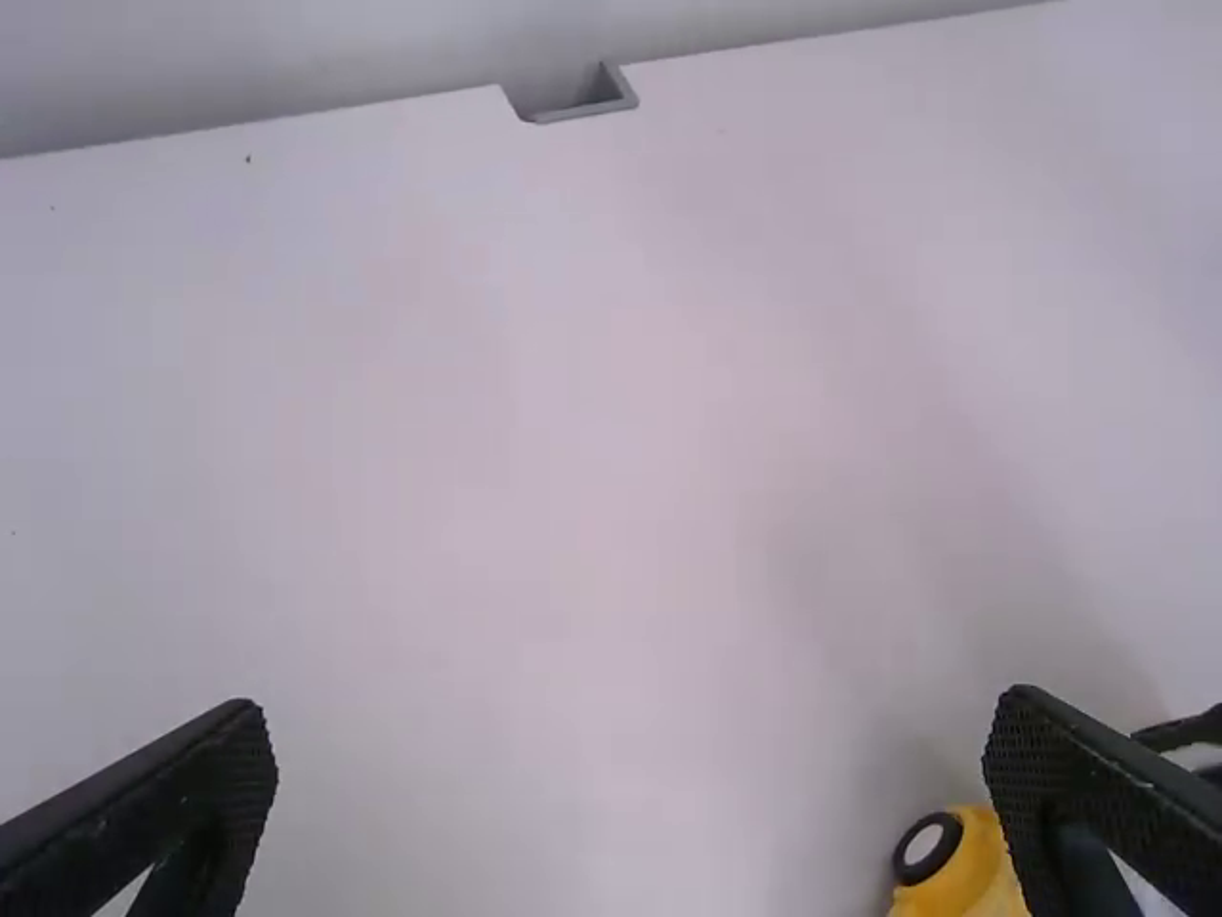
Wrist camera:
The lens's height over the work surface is 25.6 cm.
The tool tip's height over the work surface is 15.8 cm.
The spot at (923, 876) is 2.3 cm above the work surface.
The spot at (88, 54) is 2.0 cm above the work surface.
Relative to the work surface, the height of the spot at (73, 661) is 0.0 cm.
